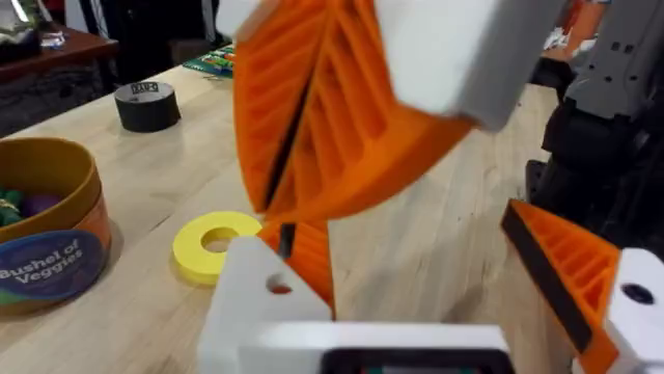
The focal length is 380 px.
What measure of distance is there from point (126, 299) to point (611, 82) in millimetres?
465

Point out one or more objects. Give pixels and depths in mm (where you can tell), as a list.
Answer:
- black tape roll (146, 104): 549 mm
- flat yellow ring (212, 244)
- bucket (46, 229): 274 mm

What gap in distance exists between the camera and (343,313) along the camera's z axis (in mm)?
333

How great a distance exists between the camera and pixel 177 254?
0.356 metres

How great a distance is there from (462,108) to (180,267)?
329mm

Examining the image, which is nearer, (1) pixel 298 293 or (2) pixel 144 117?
(1) pixel 298 293

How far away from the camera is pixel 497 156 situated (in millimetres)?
581

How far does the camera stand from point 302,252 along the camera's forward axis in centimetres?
12.8

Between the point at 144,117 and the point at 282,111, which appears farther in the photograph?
the point at 144,117

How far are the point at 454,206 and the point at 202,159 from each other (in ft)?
1.116

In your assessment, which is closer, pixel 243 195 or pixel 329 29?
pixel 329 29

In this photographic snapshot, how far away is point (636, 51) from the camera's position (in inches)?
12.21

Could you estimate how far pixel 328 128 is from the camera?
0.116 metres

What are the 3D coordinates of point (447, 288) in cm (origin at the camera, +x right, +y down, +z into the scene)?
(11.4, 9.4, 36.4)

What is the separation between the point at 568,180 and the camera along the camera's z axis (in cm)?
40.5

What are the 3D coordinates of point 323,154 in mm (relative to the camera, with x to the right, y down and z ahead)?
(-2, -11, 115)

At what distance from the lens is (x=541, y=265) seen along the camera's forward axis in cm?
13.0

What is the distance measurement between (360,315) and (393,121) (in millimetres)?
270
